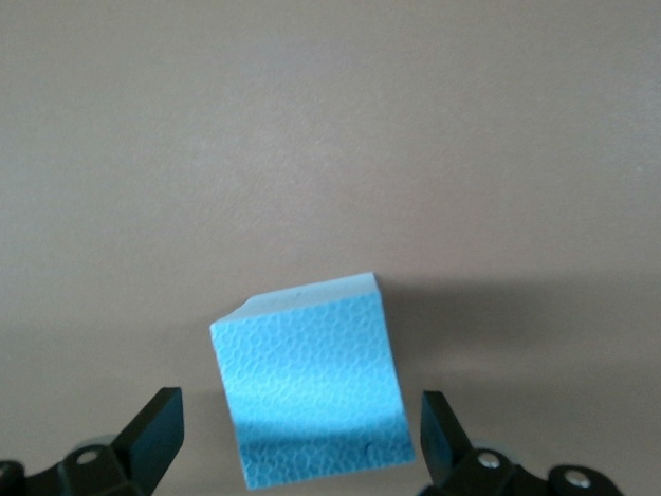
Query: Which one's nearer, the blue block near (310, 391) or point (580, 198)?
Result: the blue block near (310, 391)
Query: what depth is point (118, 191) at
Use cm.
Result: 19.3 cm
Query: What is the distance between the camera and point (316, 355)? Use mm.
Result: 136 mm
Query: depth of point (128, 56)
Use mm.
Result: 189 mm
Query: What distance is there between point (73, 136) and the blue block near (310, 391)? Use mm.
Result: 163 mm
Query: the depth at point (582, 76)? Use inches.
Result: 6.9 in
